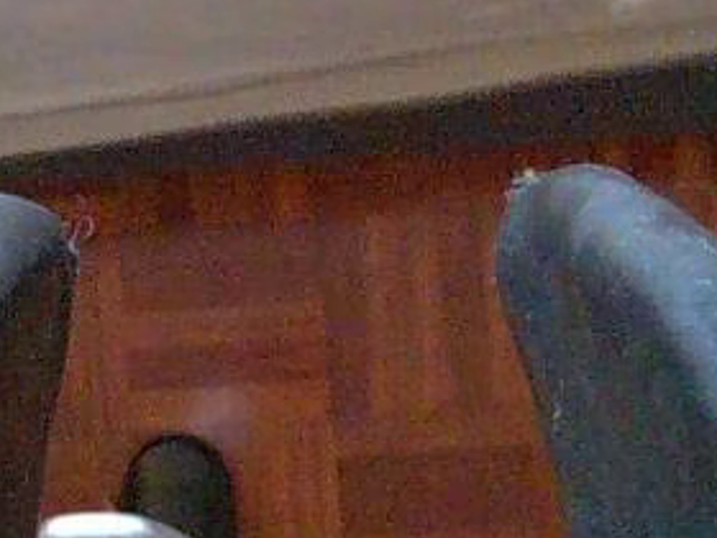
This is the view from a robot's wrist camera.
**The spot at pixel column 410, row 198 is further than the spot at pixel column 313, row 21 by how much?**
Close to 35.1 centimetres.

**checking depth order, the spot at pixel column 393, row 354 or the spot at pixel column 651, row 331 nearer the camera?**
The spot at pixel column 651, row 331 is closer to the camera.

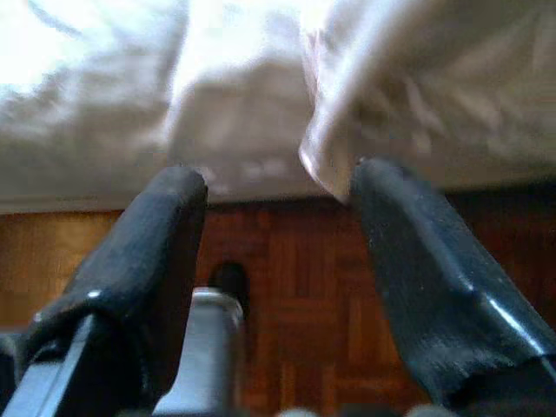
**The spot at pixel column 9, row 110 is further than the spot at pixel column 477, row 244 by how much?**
Close to 18.0 centimetres.

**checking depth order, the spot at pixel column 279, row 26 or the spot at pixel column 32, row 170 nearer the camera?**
The spot at pixel column 279, row 26 is closer to the camera.

